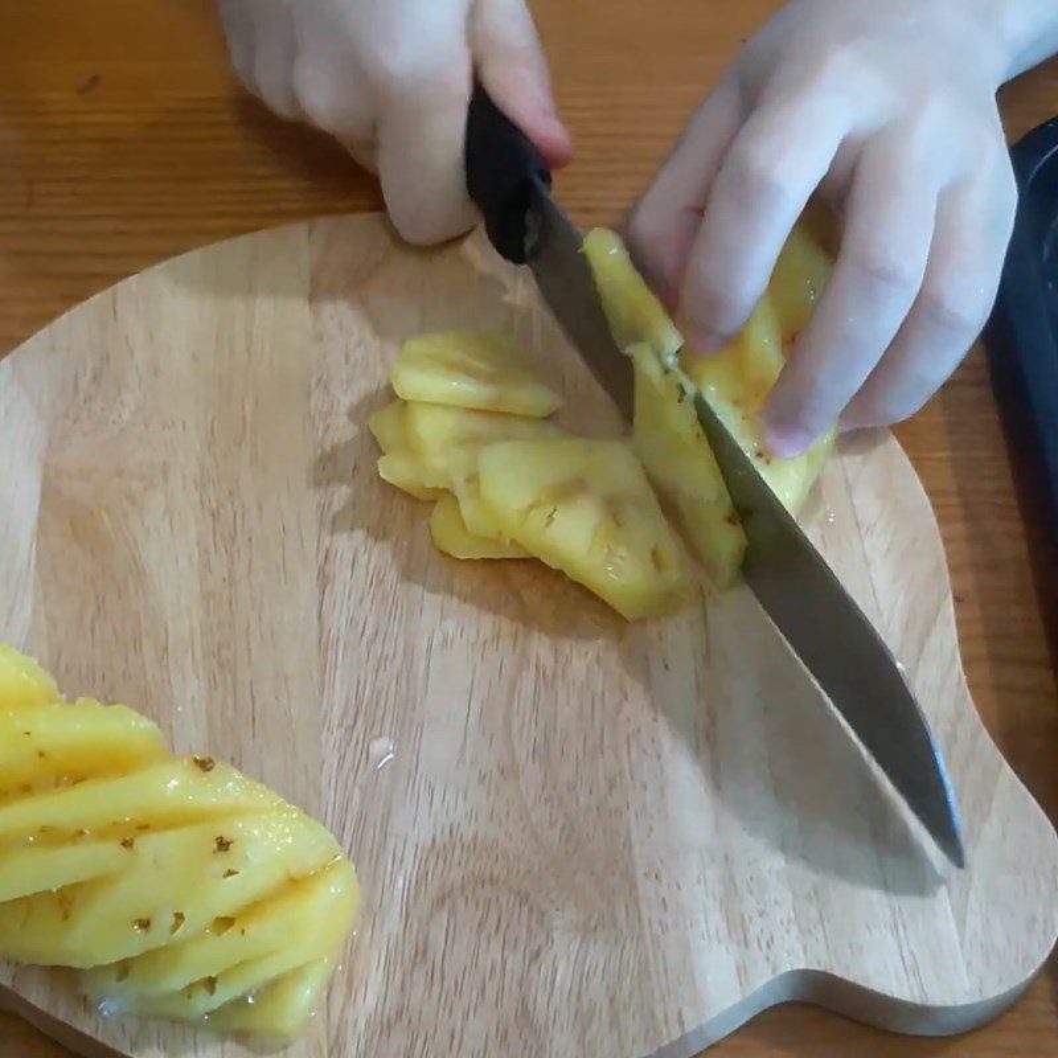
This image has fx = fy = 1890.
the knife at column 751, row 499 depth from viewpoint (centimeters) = 43.8
